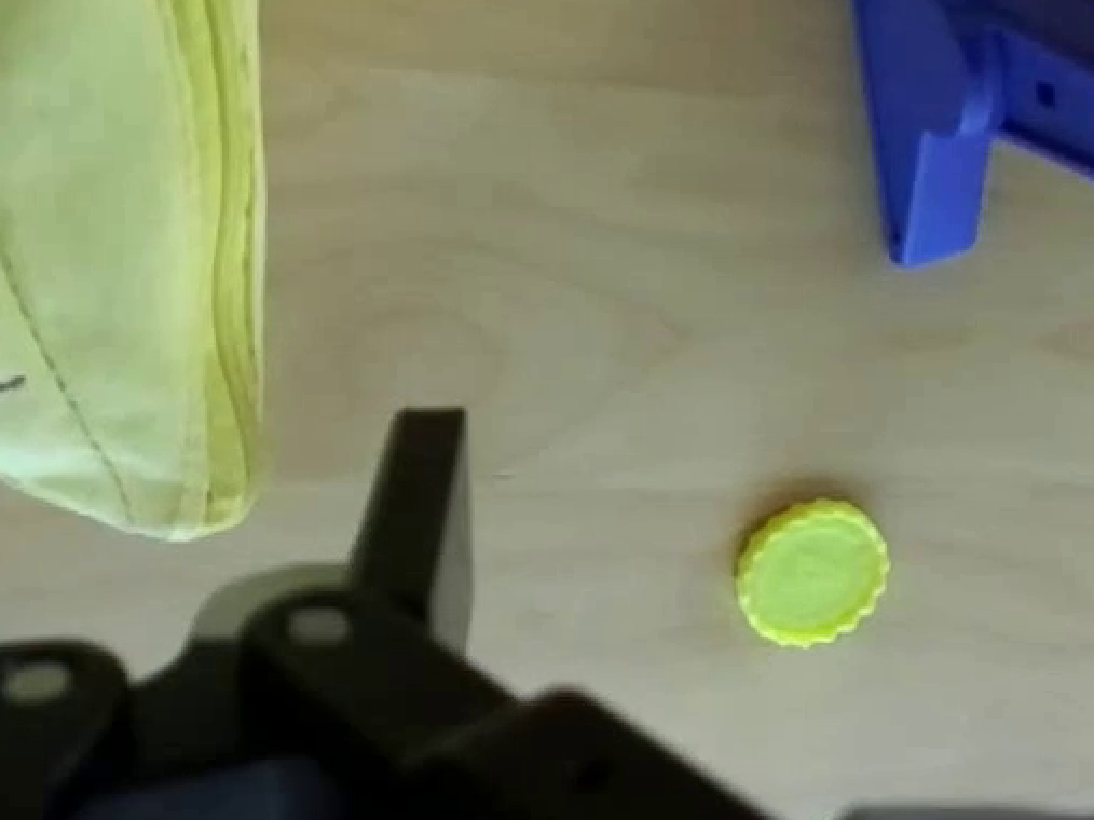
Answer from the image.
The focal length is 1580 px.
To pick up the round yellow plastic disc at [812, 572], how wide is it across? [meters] 0.032 m
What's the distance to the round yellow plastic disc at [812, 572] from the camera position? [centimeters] 31.7 cm
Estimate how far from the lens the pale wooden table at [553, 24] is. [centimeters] 26.4 cm
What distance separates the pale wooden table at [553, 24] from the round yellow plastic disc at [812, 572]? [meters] 0.125 m
